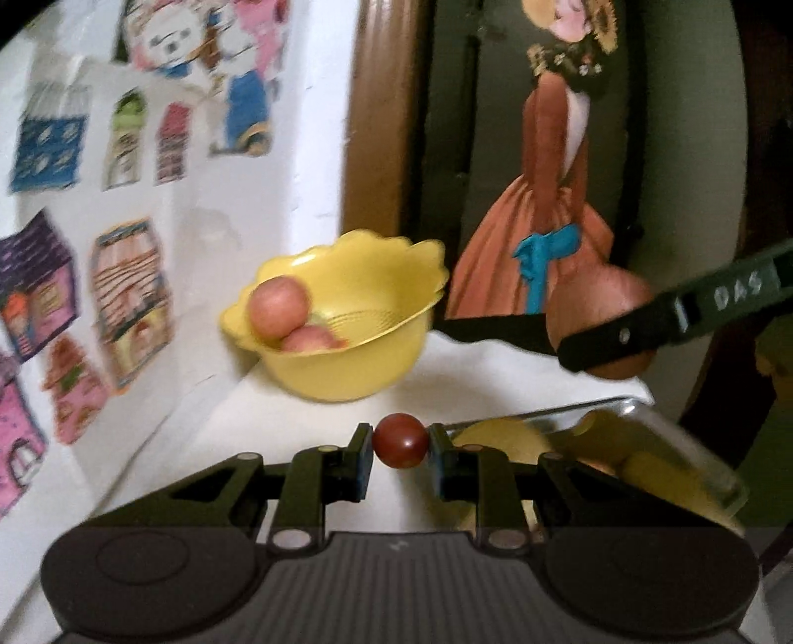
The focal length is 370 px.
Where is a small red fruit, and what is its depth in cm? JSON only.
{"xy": [400, 441], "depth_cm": 14.3}
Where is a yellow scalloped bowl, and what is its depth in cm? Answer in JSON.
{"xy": [342, 366], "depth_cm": 29.3}
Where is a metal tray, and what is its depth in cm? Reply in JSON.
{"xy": [694, 446], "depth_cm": 28.1}
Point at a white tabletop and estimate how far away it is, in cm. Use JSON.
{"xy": [476, 372], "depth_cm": 43.6}
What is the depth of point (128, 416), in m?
0.196
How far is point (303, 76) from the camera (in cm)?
38.8
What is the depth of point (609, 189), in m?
0.894
